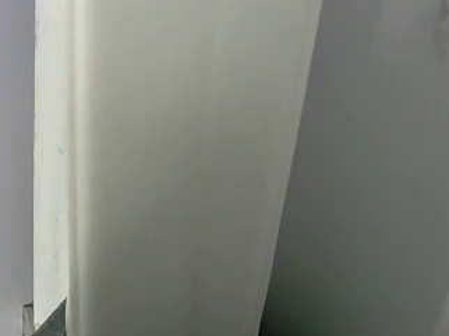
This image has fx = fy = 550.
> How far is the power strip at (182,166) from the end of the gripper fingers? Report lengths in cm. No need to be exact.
The gap from the gripper tips to the power strip at (182,166) is around 8cm.
